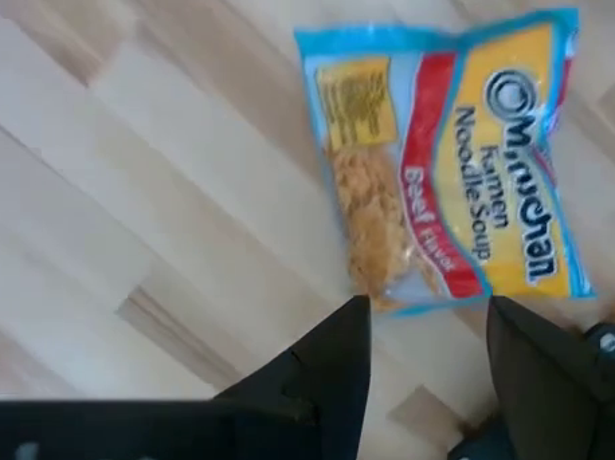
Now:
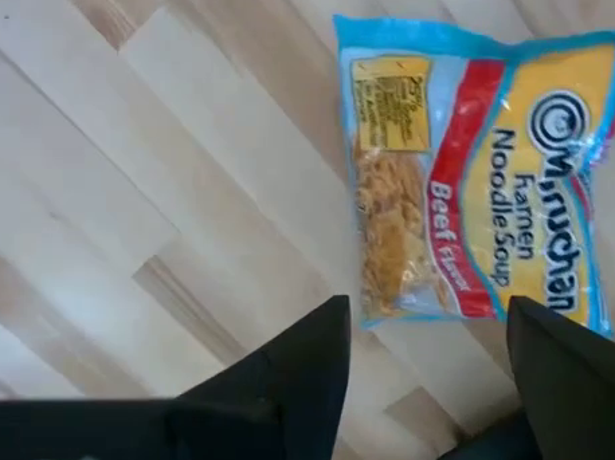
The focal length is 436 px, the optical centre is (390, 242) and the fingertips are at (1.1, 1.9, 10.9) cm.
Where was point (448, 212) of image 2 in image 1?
[424, 194]
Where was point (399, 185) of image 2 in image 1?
[374, 178]
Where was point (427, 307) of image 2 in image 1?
[417, 295]
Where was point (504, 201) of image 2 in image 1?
[473, 174]
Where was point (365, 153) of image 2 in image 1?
[338, 152]
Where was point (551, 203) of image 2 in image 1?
[517, 170]
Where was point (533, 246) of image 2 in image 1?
[507, 213]
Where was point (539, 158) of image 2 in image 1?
[499, 130]
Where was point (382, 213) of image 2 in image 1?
[361, 209]
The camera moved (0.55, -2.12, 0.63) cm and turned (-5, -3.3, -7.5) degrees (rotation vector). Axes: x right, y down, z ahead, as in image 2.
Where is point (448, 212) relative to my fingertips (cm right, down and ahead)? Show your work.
Same point in image 1: (424, 194)
Lens distortion: small
With the camera's turn undone = (424, 194) rotated by (5, 3.3, 7.5) degrees = (459, 161)
Parallax in y = 161 - 212 = -51 px
Pixels from centre = 161 - 242 = -81 px
Depth = (focal length · move down - pixels from centre · move ahead) / parallax = (436 · (-2.12) - (-81) · 0.63) / (-51) = (-924.32 - (-51.03)) / (-51) = -873.29 / (-51) = 17.1 cm
Right of the camera = (x - centre x) · depth / focal length = (448 - 390) · 17.1 / 436 = 2.3 cm
Down from the camera = (y - centre y) · depth / focal length = (212 - 242) · 17.1 / 436 = -1.2 cm
Offset = (right, down, depth) - fingertips = (2.3, -1.2, 17.1) - (1.1, 1.9, 10.9) = (1.2, -3.1, 6.2) cm
Would closing now pinch that exact spot? no
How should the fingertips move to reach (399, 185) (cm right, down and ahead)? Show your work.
Same point in image 1: (374, 178)
Lens distortion: small
With the camera's turn undone = (374, 178) rotated by (5, 3.3, 7.5) degrees = (410, 139)
Parallax in y = 139 - 185 = -46 px
Pixels from centre = 139 - 242 = -103 px
Depth = (focal length · move down - pixels from centre · move ahead) / parallax = (436 · (-2.12) - (-103) · 0.63) / (-46) = (-924.32 - (-64.89)) / (-46) = -859.43 / (-46) = 18.7 cm
Right of the camera = (x - centre x) · depth / focal length = (399 - 390) · 18.7 / 436 = 0.4 cm
Down from the camera = (y - centre y) · depth / focal length = (185 - 242) · 18.7 / 436 = -2.4 cm
Offset = (right, down, depth) - fingertips = (0.4, -2.4, 18.7) - (1.1, 1.9, 10.9) = (-0.7, -4.3, 7.8) cm
Would closing now pinch that exact spot? no
